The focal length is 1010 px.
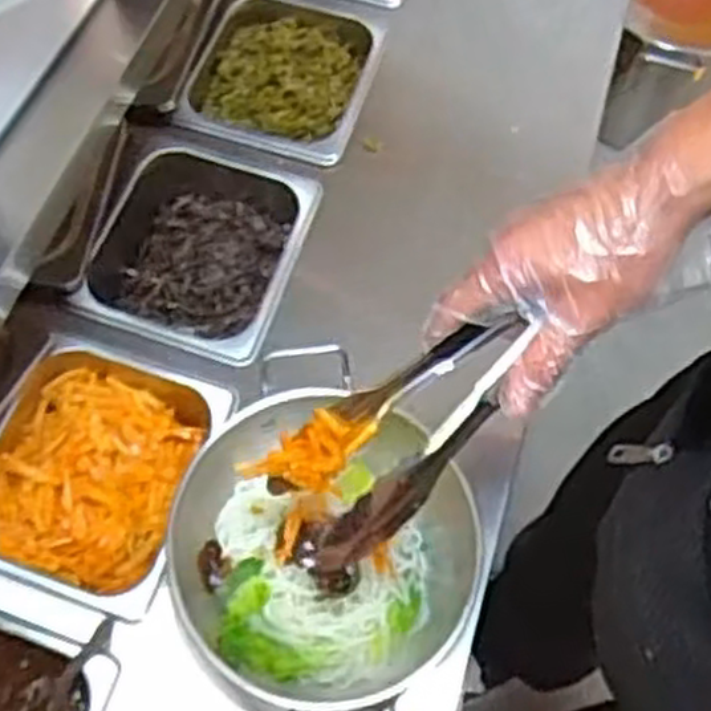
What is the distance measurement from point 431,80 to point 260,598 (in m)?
0.45

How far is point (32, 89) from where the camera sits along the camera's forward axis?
22.93 inches

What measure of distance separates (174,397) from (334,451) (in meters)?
0.22

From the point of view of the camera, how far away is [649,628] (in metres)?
0.53

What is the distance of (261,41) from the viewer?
87.9 centimetres

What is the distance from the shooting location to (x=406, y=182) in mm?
817

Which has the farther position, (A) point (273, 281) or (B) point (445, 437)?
(A) point (273, 281)

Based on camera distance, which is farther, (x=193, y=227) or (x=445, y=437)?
(x=193, y=227)

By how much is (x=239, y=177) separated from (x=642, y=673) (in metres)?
0.48

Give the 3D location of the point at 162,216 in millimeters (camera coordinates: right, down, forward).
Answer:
(-165, -119, 849)

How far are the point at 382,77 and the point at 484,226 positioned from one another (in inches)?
6.15

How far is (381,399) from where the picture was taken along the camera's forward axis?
23.51 inches

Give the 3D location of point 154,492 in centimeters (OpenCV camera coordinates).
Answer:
(-14.1, 9.3, 72.3)

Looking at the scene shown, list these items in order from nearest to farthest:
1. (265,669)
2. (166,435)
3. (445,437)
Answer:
(445,437)
(265,669)
(166,435)

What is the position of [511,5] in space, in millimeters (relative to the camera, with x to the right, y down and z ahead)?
(140, -313, 875)

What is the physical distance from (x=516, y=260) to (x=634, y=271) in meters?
0.06

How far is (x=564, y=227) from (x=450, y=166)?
0.31 m

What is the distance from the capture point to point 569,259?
0.53 metres

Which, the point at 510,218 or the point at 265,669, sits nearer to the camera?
the point at 265,669

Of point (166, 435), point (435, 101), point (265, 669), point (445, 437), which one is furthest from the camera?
point (435, 101)

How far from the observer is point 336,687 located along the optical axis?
2.120 ft

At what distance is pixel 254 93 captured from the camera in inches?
34.42

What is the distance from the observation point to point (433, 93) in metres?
0.84
